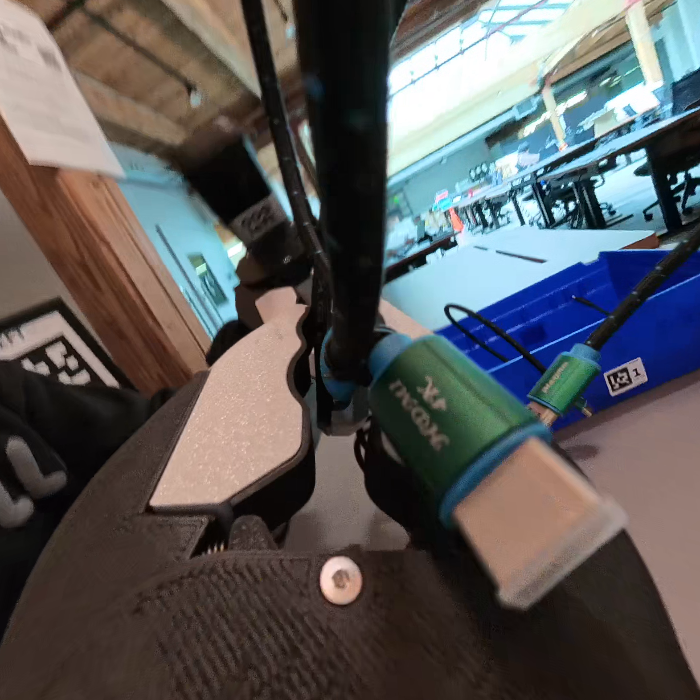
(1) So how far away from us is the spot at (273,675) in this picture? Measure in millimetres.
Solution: About 44 millimetres
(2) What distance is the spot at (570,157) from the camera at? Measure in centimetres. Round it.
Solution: About 363 centimetres
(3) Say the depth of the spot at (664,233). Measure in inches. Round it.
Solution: About 112 inches
